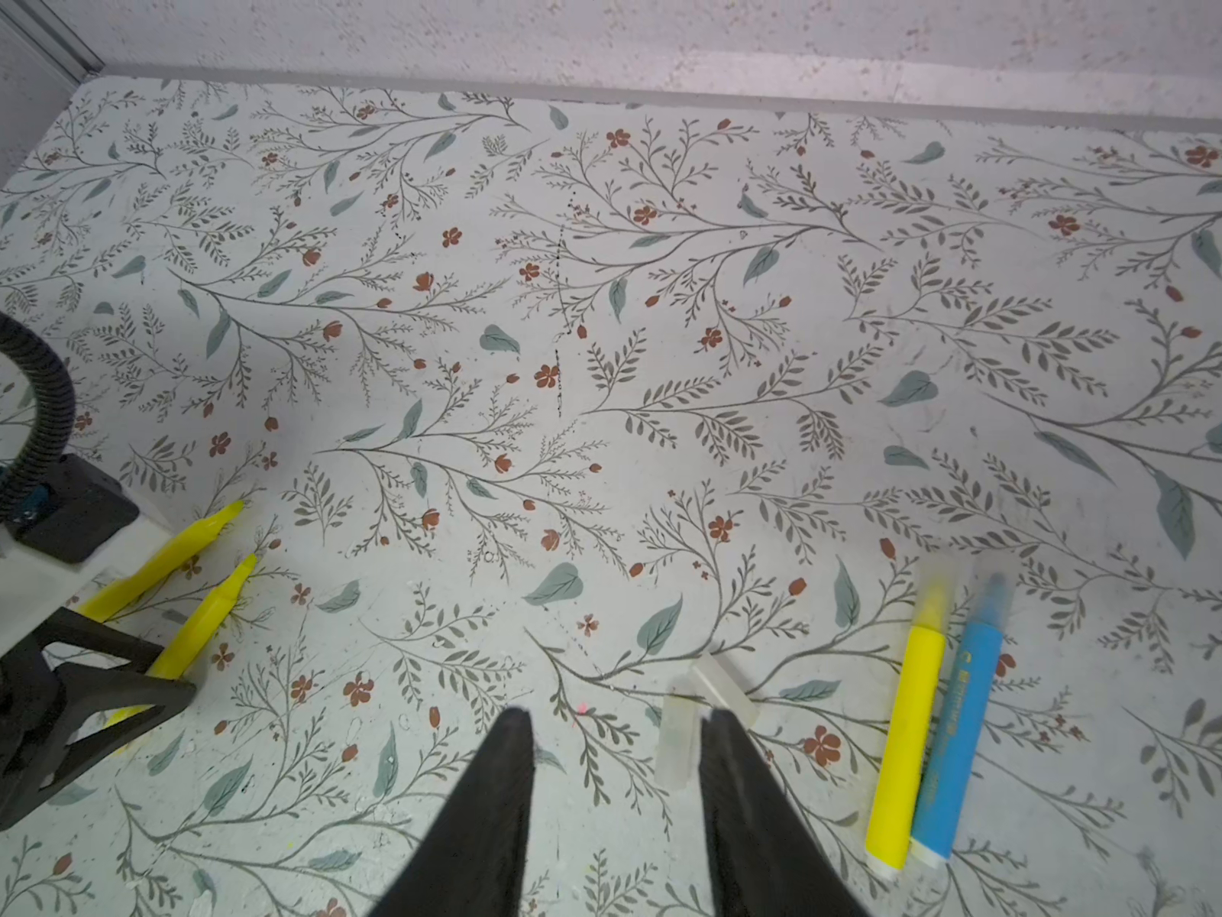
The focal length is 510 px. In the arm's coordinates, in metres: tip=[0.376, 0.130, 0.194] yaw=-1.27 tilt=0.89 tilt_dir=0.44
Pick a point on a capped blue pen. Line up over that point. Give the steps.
Capped blue pen: at (956, 730)
Going straight down, the gripper lands at: (677, 711)
Offset right in the picture ≈ 0.124 m
Offset up in the picture ≈ -0.006 m
Picture right, in the arm's axes = (cos(yaw), sin(yaw)) = (cos(-1.27), sin(-1.27)) = (0.296, -0.955)
Picture up, in the arm's axes = (-sin(yaw), cos(yaw)) = (0.955, 0.296)
Move = offset right × picture right + offset up × picture up = 0.124 × (0.296, -0.955) + (-0.006) × (0.955, 0.296) = (0.031, -0.120) m
Target = tip + move = (0.376, 0.130) + (0.031, -0.120) = (0.407, 0.010) m
Distance to move = √(0.031² + (-0.120)²) = 0.124 m
Lined up before the move (within 0.02 m)? 0.124 ≥ 0.02, so no
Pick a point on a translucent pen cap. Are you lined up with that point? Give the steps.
Translucent pen cap: at (677, 742)
Going straight down, the gripper lands at: (677, 711)
Offset right in the picture ≈ -0.001 m
Offset up in the picture ≈ -0.013 m
Picture right, in the arm's axes = (cos(yaw), sin(yaw)) = (cos(-1.27), sin(-1.27)) = (0.296, -0.955)
Picture up, in the arm's axes = (-sin(yaw), cos(yaw)) = (0.955, 0.296)
Move = offset right × picture right + offset up × picture up = -0.001 × (0.296, -0.955) + (-0.013) × (0.955, 0.296) = (-0.013, -0.003) m
Target = tip + move = (0.376, 0.130) + (-0.013, -0.003) = (0.363, 0.127) m
Distance to move = √((-0.013)² + (-0.003)²) = 0.013 m
Lined up (within 0.02 m)? 0.013 < 0.02, so yes
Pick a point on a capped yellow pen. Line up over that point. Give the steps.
Capped yellow pen: at (909, 730)
Going straight down, the gripper lands at: (677, 711)
Offset right in the picture ≈ 0.104 m
Offset up in the picture ≈ -0.007 m
Picture right, in the arm's axes = (cos(yaw), sin(yaw)) = (cos(-1.27), sin(-1.27)) = (0.296, -0.955)
Picture up, in the arm's axes = (-sin(yaw), cos(yaw)) = (0.955, 0.296)
Move = offset right × picture right + offset up × picture up = 0.104 × (0.296, -0.955) + (-0.007) × (0.955, 0.296) = (0.024, -0.101) m
Target = tip + move = (0.376, 0.130) + (0.024, -0.101) = (0.400, 0.029) m
Distance to move = √(0.024² + (-0.101)²) = 0.104 m
Lined up before the move (within 0.02 m)? 0.104 ≥ 0.02, so no
